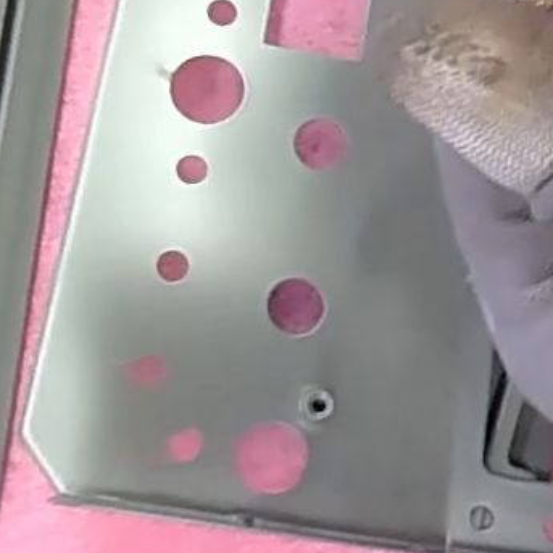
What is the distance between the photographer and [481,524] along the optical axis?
183 mm

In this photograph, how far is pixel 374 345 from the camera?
18.7 cm

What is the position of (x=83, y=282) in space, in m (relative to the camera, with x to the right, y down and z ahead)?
(-0.037, 0.001, 0.186)

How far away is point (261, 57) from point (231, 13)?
0.039 feet

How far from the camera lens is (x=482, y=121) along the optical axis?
126 millimetres

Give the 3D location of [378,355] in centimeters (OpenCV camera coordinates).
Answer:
(2.0, 1.5, 18.7)

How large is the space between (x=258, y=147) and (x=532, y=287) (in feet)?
0.232

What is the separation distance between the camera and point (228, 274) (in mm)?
188

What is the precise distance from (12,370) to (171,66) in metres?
0.074

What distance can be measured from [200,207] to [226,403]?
39 mm

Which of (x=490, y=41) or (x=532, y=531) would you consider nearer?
(x=490, y=41)

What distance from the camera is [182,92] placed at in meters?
0.196

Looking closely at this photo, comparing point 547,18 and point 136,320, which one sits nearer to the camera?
point 547,18

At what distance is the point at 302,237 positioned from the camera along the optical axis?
0.624ft

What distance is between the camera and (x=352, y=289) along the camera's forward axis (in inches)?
7.42

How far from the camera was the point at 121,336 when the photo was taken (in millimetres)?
185

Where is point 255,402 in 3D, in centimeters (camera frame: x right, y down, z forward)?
(-0.4, 2.4, 18.5)

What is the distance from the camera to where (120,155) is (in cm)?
19.2

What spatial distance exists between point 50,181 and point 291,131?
0.059 m

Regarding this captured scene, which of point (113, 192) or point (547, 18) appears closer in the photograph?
point (547, 18)
